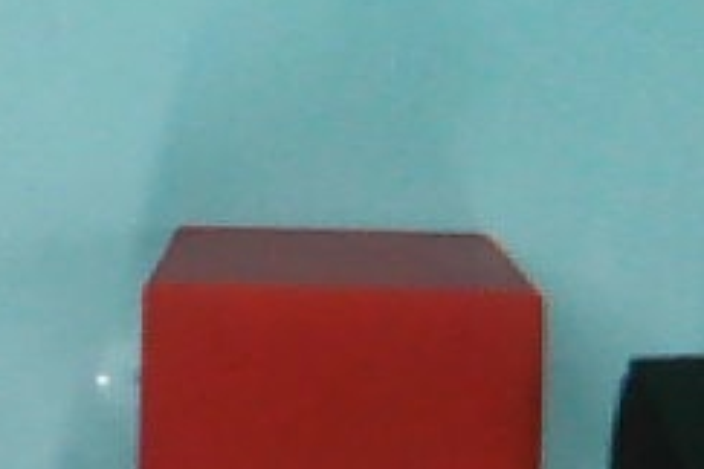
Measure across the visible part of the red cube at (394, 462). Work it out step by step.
Actual size ≈ 3.6 cm
Opposite edges: (139, 455), (539, 466)
Size in the image = √((539 − 139)² + (466 − 455)²) = 400 px
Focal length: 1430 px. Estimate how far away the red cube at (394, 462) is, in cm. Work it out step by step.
Depth = focal length × actual size ÷ size in the image = 1430 × 3.6 ÷ 400 = 12.9 cm
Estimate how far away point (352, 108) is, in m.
0.16
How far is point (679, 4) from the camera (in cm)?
16.5
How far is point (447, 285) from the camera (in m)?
0.13
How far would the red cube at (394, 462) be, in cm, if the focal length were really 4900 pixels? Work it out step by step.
Depth = focal length × actual size ÷ size in the image = 4900 × 3.6 ÷ 400 = 44.1 cm
